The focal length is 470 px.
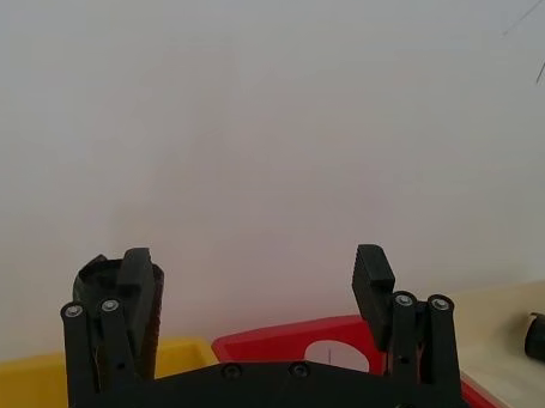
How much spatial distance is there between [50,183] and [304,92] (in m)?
0.22

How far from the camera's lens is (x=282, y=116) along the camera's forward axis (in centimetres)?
40.9

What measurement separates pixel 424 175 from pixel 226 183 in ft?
0.75

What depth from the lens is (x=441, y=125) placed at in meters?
0.50

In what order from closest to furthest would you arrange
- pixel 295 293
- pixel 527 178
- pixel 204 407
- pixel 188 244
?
1. pixel 204 407
2. pixel 188 244
3. pixel 295 293
4. pixel 527 178

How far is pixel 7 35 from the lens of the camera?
300 millimetres

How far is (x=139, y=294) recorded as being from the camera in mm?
149

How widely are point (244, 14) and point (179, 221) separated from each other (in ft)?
0.56

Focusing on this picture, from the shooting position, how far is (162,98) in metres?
0.35

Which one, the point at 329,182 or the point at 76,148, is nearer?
the point at 76,148

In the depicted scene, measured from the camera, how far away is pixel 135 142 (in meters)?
0.35

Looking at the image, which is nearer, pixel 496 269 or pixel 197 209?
pixel 197 209

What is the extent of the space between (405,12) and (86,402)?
0.42 meters

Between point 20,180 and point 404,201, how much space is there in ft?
1.21

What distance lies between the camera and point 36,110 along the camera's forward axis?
31.6 cm

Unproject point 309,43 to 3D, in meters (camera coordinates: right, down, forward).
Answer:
(0.030, -0.132, 0.398)

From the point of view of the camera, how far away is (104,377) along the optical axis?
0.411 feet

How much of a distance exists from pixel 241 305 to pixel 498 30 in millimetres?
364

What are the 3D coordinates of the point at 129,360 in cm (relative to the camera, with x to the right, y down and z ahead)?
(-3.9, 4.3, 12.6)

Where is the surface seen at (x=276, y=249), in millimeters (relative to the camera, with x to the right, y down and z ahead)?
(3, 43, 446)

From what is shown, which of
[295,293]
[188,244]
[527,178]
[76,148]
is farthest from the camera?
[527,178]

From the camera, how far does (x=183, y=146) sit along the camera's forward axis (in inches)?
14.68

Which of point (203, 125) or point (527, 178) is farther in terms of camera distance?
point (527, 178)
